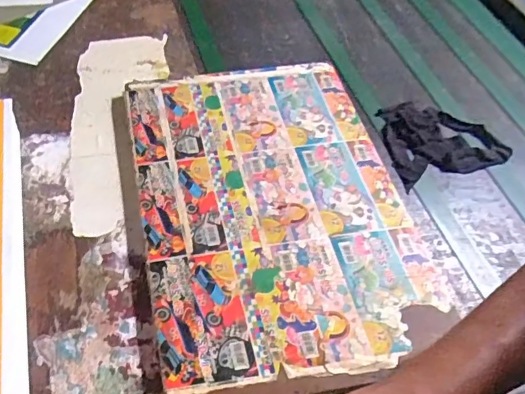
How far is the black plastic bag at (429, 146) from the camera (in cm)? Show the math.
Edge pixels: (402, 182), (512, 148)
True span ≈ 20.7 cm
Apparent span = √((512 - 402)² + (182 - 148)²) = 115 px
Focal length ≈ 510 px
Depth = focal length × true span / apparent span = 510 × 20.7 / 115 = 91.8 cm
